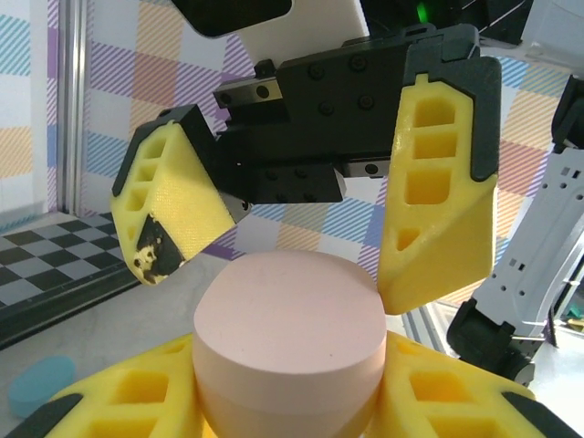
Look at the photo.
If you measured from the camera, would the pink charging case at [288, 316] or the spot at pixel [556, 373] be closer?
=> pink charging case at [288, 316]
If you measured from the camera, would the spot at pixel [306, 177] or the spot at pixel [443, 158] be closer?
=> spot at pixel [443, 158]
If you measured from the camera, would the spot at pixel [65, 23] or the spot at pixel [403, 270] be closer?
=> spot at pixel [403, 270]
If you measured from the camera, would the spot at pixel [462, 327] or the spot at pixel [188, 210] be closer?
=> spot at pixel [188, 210]
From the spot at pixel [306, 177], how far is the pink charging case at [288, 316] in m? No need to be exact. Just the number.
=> 0.11
